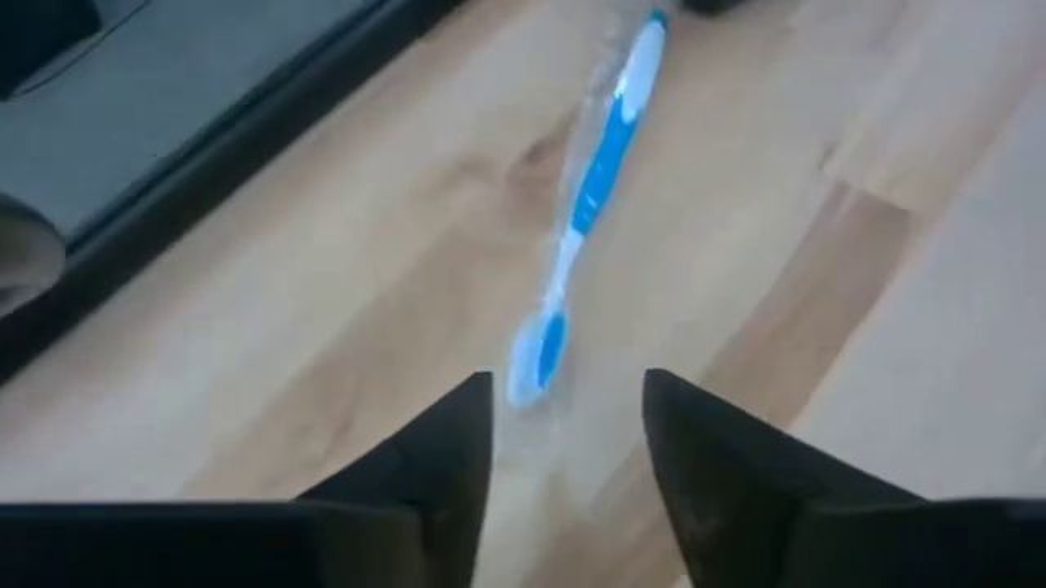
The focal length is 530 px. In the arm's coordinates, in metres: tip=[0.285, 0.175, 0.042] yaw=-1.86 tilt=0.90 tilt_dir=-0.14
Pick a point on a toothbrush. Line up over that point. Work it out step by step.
Toothbrush: pixel (540, 343)
Spot straight below the gripper: (594, 452)
Gap right in the image: about -0.015 m
Gap up in the image: about 0.034 m
Image right, in the arm's axes = (cos(yaw), sin(yaw)) = (cos(-1.86), sin(-1.86)) = (-0.285, -0.958)
Image up, in the arm's axes = (-sin(yaw), cos(yaw)) = (0.958, -0.285)
Move = gap right * image right + gap up * image up = -0.015 * (-0.285, -0.958) + 0.034 * (0.958, -0.285) = (0.037, 0.005) m
New position = tip + move = (0.285, 0.175) + (0.037, 0.005) = (0.322, 0.180) m
Length of the move = sqrt(0.037^2 + 0.005^2) = 0.037 m
Lined up before the move (within 0.02 m)? 0.037 >= 0.02, so no
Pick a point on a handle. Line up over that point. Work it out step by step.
Handle: pixel (633, 90)
Spot straight below the gripper: (594, 452)
Gap right in the image: about 0.026 m
Gap up in the image: about 0.141 m
Image right, in the arm's axes = (cos(yaw), sin(yaw)) = (cos(-1.86), sin(-1.86)) = (-0.285, -0.958)
Image up, in the arm's axes = (-sin(yaw), cos(yaw)) = (0.958, -0.285)
Move = gap right * image right + gap up * image up = 0.026 * (-0.285, -0.958) + 0.141 * (0.958, -0.285) = (0.128, -0.065) m
New position = tip + move = (0.285, 0.175) + (0.128, -0.065) = (0.413, 0.110) m
Length of the move = sqrt(0.128^2 + (-0.065)^2) = 0.144 m
Lined up before the move (within 0.02 m)? 0.144 >= 0.02, so no
